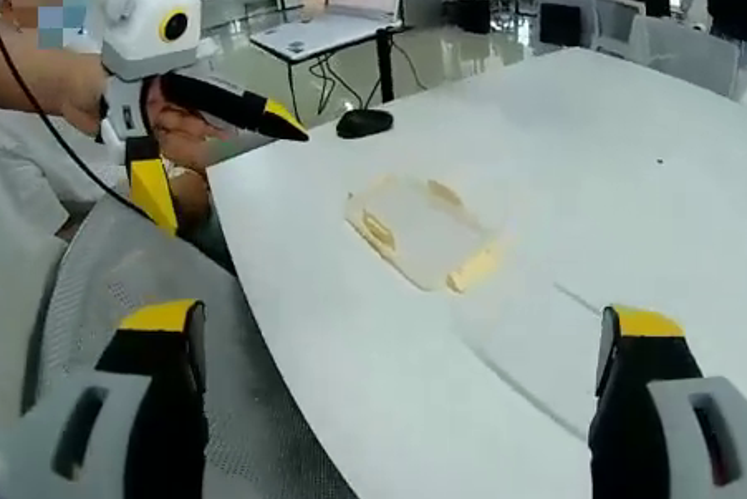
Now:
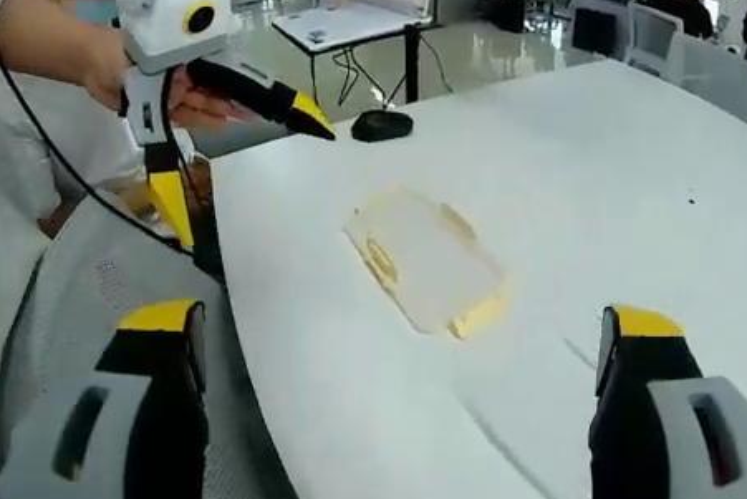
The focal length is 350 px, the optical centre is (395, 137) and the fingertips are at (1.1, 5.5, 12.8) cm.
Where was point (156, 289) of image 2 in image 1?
[176, 282]
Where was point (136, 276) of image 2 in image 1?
[157, 272]
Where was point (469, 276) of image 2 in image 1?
[462, 240]
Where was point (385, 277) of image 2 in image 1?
[383, 246]
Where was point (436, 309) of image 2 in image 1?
[434, 269]
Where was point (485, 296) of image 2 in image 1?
[478, 253]
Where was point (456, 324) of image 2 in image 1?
[453, 277]
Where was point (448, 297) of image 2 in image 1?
[444, 259]
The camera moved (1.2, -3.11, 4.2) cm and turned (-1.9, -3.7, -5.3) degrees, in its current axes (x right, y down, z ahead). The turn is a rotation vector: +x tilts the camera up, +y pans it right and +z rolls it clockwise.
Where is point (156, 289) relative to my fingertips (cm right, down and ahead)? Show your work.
Same point in image 1: (176, 282)
Lens distortion: too large to triangulate
Depth by eye ≈ 21.9 cm
Right of the camera ≈ -19.7 cm
Down from the camera ≈ 12.5 cm
From the fingertips = (right, down, depth) - fingertips = (-19.7, 12.5, 21.9) - (1.1, 5.5, 12.8) = (-20.8, 7.0, 9.1) cm
Would closing now pinch that exact spot? no
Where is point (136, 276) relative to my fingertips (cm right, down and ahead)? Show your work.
Same point in image 1: (157, 272)
Lens distortion: too large to triangulate
Depth by eye ≈ 20.4 cm
Right of the camera ≈ -20.4 cm
Down from the camera ≈ 10.9 cm
From the fingertips = (right, down, depth) - fingertips = (-20.4, 10.9, 20.4) - (1.1, 5.5, 12.8) = (-21.5, 5.4, 7.6) cm
Would closing now pinch that exact spot? no
